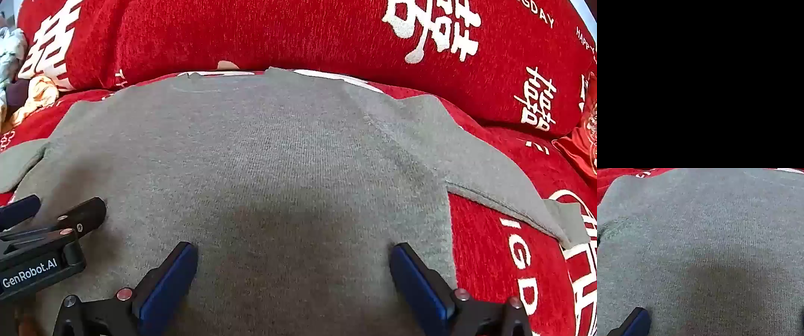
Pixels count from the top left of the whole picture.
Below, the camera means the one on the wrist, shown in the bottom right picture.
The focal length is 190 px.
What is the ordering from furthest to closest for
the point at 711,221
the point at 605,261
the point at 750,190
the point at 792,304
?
1. the point at 750,190
2. the point at 711,221
3. the point at 605,261
4. the point at 792,304

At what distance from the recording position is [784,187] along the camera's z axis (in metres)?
0.22

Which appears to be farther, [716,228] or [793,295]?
[716,228]

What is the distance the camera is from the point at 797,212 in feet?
0.58

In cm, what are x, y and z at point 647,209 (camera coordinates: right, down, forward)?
(-6.0, -4.7, 19.8)

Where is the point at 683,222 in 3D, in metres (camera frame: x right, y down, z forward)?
(-0.017, -0.028, 0.176)

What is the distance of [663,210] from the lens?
0.20 metres

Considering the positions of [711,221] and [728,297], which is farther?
[711,221]

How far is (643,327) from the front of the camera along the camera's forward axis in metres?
0.10

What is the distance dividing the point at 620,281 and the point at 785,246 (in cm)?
13.6

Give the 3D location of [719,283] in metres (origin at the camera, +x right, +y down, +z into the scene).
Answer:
(0.013, 0.022, 0.124)

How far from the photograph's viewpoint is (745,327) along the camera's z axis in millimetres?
101

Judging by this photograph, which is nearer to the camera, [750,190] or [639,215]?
[639,215]

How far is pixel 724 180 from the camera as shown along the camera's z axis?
0.790 ft

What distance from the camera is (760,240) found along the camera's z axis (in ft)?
0.50

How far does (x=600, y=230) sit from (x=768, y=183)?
218 mm

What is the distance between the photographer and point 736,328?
4.01 inches

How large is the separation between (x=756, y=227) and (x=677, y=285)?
89 millimetres

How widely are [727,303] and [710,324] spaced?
0.058 ft

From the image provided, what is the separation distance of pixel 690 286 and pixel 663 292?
0.02 metres

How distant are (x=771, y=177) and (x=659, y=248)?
20.0 cm

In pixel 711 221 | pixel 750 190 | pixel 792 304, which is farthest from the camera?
pixel 750 190

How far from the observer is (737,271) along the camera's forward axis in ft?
0.43
